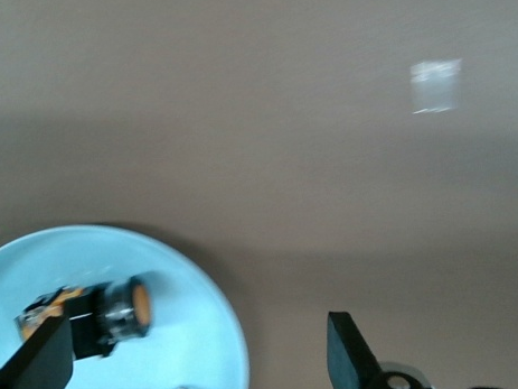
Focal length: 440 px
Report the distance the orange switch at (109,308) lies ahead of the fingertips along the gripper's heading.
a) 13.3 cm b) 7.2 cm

b) 7.2 cm

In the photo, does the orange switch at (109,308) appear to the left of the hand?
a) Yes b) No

a) Yes

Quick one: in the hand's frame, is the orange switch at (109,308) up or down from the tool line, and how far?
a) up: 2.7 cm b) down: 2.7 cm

b) down: 2.7 cm

